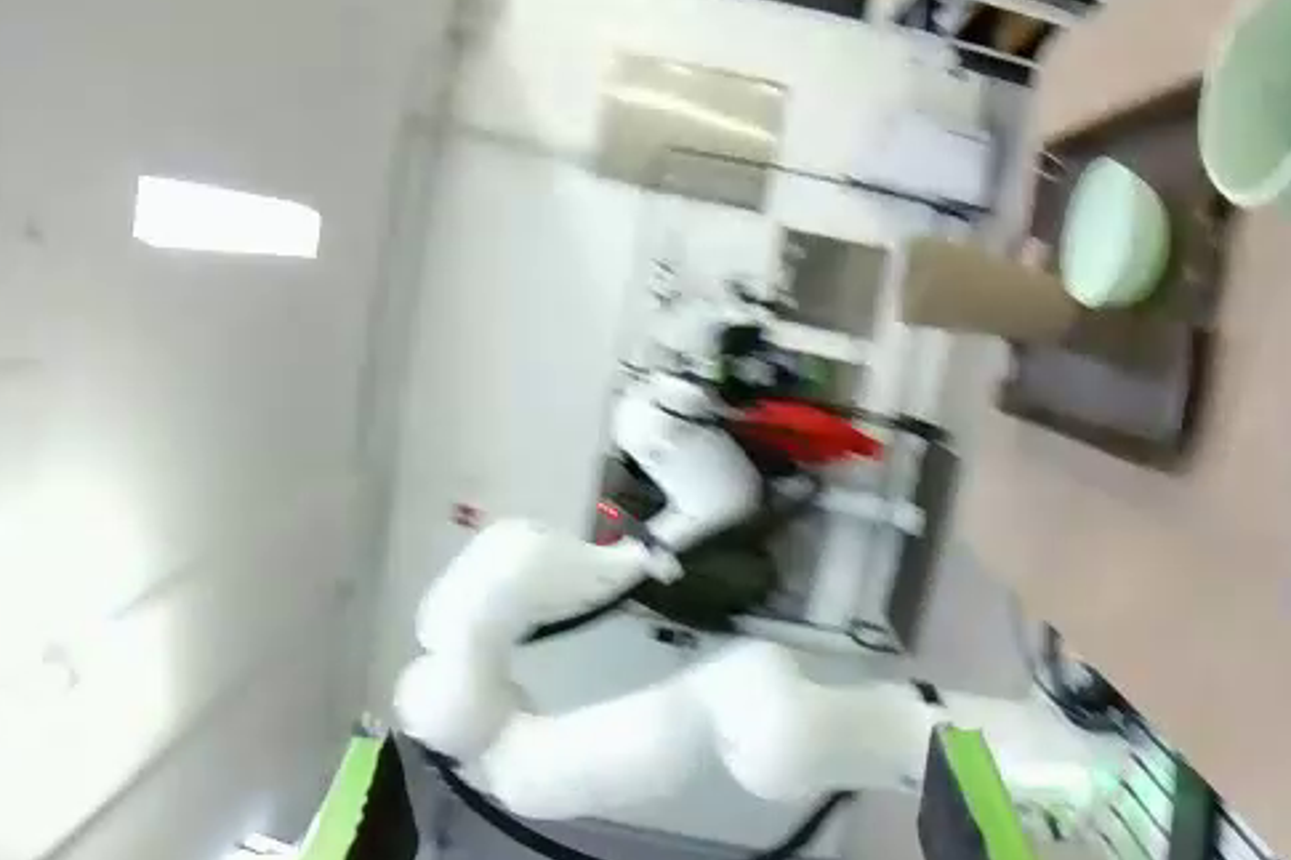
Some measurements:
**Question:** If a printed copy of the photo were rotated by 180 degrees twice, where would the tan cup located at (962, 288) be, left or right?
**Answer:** Right

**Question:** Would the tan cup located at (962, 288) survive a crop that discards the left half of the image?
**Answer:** Yes

